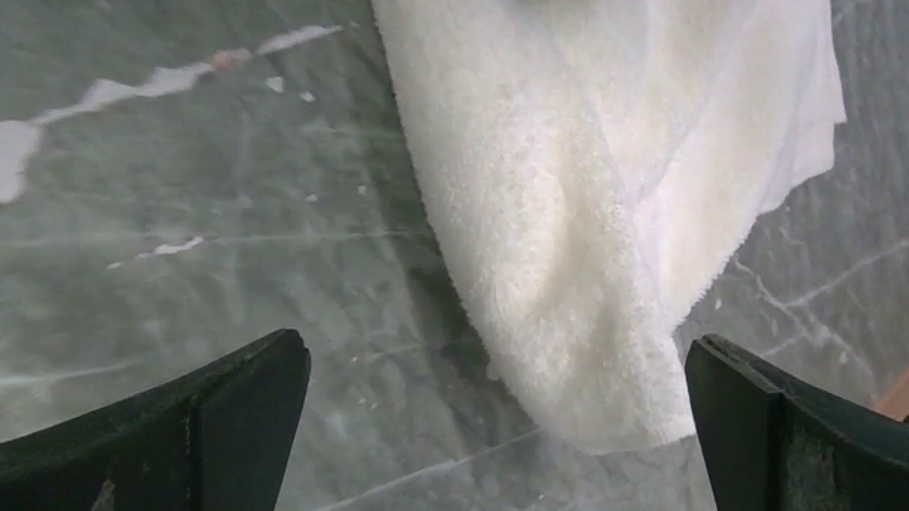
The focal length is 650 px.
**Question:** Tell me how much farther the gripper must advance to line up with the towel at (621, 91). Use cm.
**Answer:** 10.4

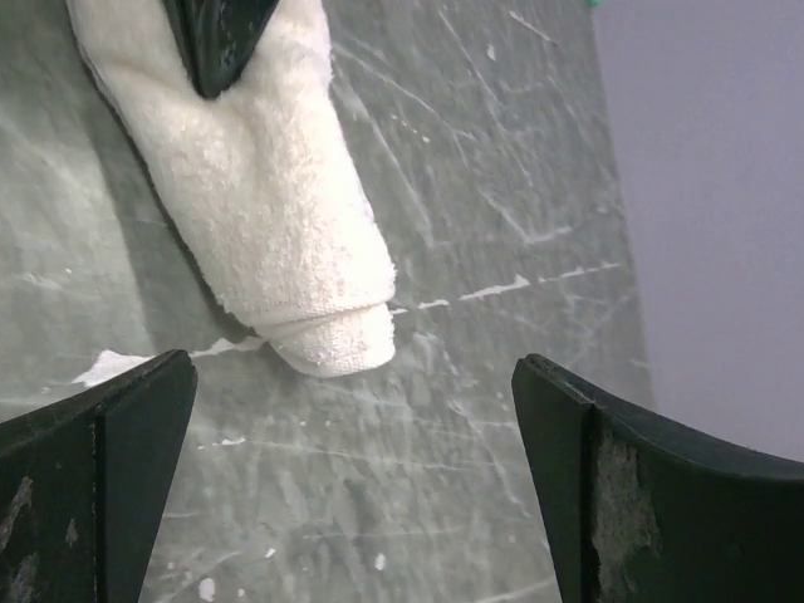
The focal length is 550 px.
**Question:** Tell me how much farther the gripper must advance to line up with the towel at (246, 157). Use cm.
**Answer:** 6.8

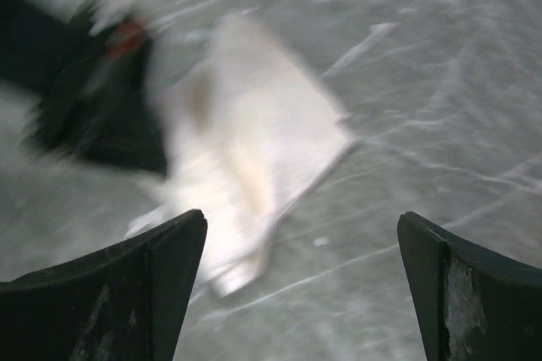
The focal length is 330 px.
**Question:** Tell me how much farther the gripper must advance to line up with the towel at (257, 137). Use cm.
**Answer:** 12.8

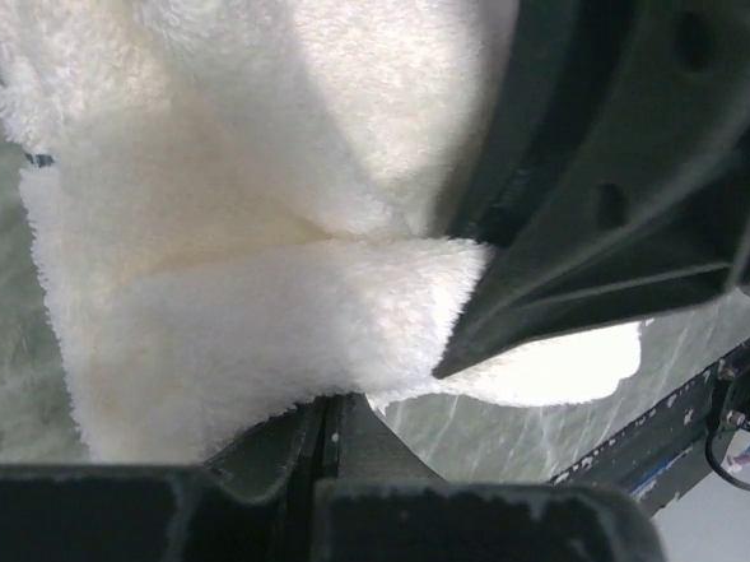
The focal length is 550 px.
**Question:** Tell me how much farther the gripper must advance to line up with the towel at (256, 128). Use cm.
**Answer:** 2.4

